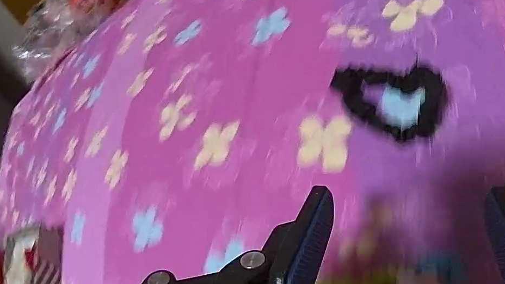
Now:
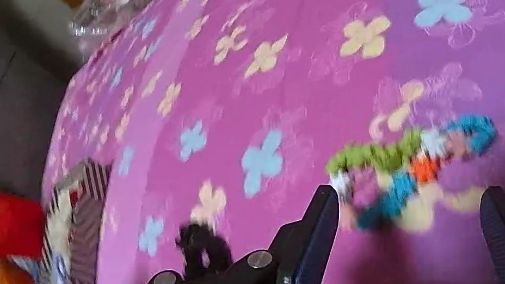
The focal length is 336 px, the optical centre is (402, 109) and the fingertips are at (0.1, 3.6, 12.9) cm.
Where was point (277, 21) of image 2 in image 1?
[226, 99]
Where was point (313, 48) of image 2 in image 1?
[267, 144]
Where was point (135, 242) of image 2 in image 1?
out of view
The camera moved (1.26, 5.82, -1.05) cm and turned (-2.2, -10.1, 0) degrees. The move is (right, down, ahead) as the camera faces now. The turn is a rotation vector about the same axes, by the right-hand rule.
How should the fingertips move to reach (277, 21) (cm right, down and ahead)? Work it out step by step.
Match in image 1: (226, 99)
Lens distortion: too large to triangulate
Depth ≈ 26.7 cm
Right of the camera ≈ -10.7 cm
Down from the camera ≈ -7.5 cm
From the fingertips = (right, down, depth) - fingertips = (-10.7, -7.5, 26.7) - (0.1, 3.6, 12.9) = (-10.8, -11.1, 13.8) cm
If I closed now, would that point be between the fingertips? no
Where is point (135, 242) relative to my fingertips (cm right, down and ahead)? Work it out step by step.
Match in image 1: out of view, so can't triangulate
Depth ≈ 20.9 cm
Right of the camera ≈ -23.6 cm
Down from the camera ≈ 11.8 cm
From the fingertips = (right, down, depth) - fingertips = (-23.6, 11.8, 20.9) - (0.1, 3.6, 12.9) = (-23.7, 8.2, 8.0) cm
If I closed now, would that point be between the fingertips? no
